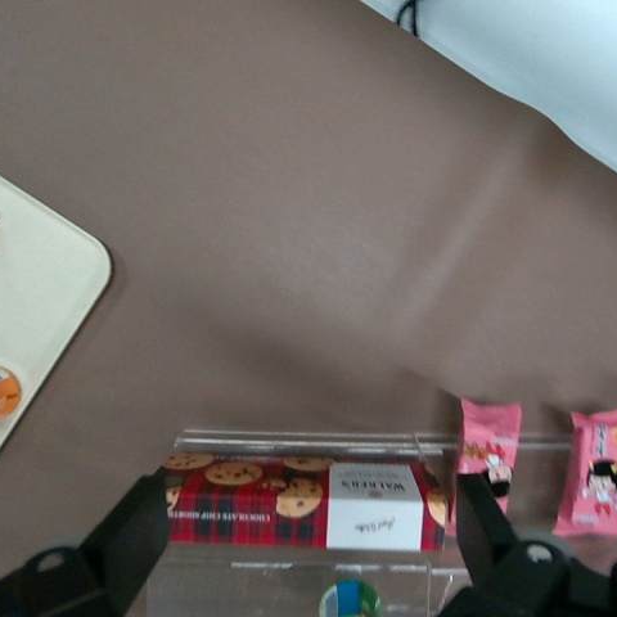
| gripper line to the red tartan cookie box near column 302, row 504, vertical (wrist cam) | down: 12.3 centimetres |
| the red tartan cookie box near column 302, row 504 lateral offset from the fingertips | left: 2.6 centimetres |
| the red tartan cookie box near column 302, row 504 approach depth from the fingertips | 20.8 centimetres |
